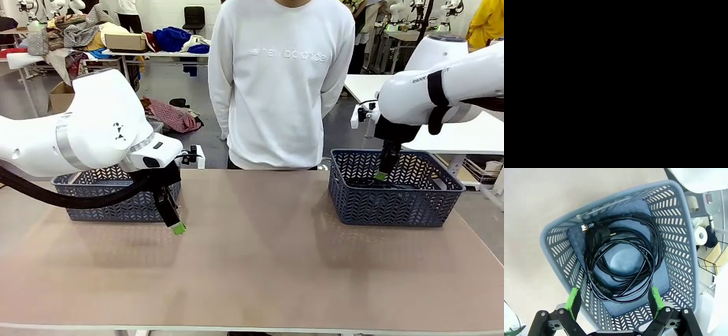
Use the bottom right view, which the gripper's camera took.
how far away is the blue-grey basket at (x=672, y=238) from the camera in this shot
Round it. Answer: 25cm or so.
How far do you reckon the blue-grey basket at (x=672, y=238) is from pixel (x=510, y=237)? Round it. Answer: 38cm
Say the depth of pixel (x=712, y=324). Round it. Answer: It's roughly 58cm from the lens.
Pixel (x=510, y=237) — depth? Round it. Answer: That's 24cm.
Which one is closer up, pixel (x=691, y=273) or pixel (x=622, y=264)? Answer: Pixel (x=691, y=273) is closer.
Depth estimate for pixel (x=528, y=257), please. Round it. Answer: Estimated at 26cm.
